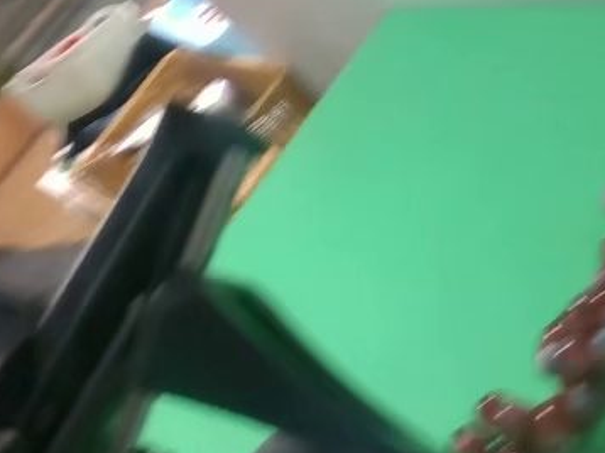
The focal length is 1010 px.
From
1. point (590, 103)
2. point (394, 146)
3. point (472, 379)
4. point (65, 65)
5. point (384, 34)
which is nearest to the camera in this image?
point (472, 379)

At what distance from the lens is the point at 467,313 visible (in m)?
0.564

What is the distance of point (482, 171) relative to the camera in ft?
2.066

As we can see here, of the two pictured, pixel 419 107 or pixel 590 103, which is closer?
pixel 590 103

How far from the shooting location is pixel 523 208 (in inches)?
22.96

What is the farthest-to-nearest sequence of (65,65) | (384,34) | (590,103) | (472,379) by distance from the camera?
1. (65,65)
2. (384,34)
3. (590,103)
4. (472,379)

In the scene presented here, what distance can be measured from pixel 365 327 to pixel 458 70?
0.212 metres

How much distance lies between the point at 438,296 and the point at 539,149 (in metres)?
0.110

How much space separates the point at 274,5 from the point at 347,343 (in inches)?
18.51

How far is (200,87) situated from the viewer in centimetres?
135.9

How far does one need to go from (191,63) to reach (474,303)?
2.768ft

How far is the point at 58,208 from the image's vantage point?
112.14 inches

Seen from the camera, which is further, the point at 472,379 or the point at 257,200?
the point at 257,200

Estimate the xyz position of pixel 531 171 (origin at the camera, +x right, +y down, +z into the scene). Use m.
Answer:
(0.136, -0.033, 0.598)

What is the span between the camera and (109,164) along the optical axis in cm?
142.1

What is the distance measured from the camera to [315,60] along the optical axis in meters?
1.044

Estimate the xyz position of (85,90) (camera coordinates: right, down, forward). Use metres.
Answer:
(-0.300, -0.190, 1.451)

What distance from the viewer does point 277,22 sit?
3.334ft

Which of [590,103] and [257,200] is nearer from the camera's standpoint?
[590,103]

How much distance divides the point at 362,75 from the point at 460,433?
394mm

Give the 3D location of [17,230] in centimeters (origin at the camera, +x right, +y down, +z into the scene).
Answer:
(-79.0, 1.0, 294.0)

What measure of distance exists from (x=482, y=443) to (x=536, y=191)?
0.175 m

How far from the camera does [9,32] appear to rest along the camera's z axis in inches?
137.59
